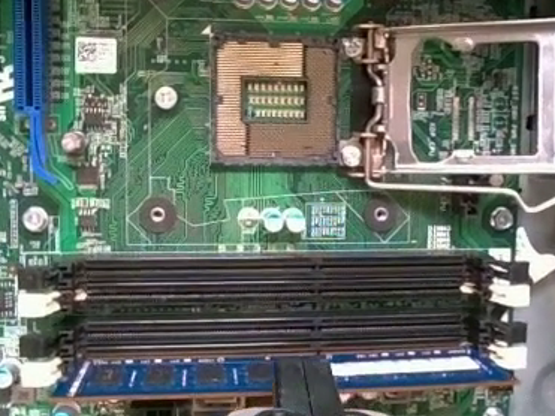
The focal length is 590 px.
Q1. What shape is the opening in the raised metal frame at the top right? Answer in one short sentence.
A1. The opening is roughly rectangular.

Q2. Along the viewing direction, how far away is the glossy green motherboard seen at (171, 172), in centimeters?
A2. 19.3 centimeters

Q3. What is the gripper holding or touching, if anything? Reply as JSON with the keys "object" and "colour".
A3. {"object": "memory module", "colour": "blue"}

Q4. how far away is pixel (186, 394) from pixel (35, 346)
I need it in centimeters.
A4. 4.8 centimeters

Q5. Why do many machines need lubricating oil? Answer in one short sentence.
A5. Oil reduces friction and wear between moving parts.

Q6. What distance is the open square processor socket seen at (276, 99) from the camera at, in centimeters?
A6. 19.5 centimeters

Q7. please estimate depth for the ram seen at (243, 374)
I need it in centimeters.
A7. 18.1 centimeters

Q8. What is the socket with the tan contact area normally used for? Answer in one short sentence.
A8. It normally holds a computer's processor and connects it to the board.

